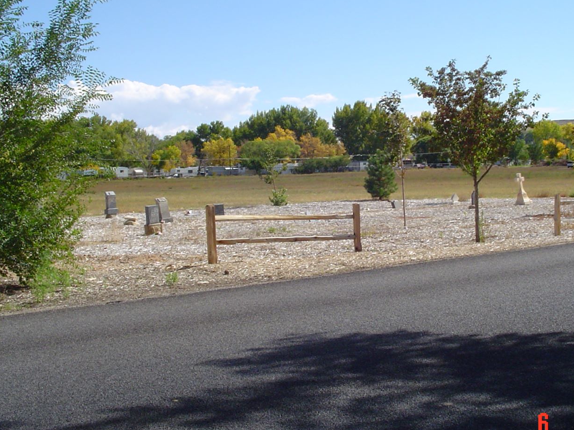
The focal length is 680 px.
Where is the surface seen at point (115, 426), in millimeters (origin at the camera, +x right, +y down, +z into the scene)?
(-1156, 1432, 4734)

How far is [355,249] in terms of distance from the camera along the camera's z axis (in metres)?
15.0

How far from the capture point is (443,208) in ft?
107

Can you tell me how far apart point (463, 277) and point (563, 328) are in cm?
383

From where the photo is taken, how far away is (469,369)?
18.6ft

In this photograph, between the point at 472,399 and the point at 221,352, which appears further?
the point at 221,352

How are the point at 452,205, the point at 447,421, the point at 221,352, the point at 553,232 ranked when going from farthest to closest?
the point at 452,205
the point at 553,232
the point at 221,352
the point at 447,421

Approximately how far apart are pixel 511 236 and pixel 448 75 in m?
5.06

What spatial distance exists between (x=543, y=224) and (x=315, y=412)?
1889cm

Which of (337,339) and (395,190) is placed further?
(395,190)

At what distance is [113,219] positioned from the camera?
3051cm

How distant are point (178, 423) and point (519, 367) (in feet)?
9.35

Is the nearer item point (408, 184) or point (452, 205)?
point (452, 205)

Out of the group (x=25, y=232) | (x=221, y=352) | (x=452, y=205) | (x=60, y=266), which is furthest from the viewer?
(x=452, y=205)

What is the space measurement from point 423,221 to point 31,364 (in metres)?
19.9

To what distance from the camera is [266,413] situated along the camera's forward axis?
4.84 meters

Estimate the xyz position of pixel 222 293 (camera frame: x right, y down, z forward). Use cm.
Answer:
(-95, 116, 1022)

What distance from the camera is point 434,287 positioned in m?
9.94

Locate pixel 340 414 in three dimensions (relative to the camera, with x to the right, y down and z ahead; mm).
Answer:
(376, 1380, 4756)

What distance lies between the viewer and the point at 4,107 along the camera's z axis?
10824 millimetres

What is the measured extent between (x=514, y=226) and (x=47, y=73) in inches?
605

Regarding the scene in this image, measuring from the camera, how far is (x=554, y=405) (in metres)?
4.78

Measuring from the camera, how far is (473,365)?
5.78 meters
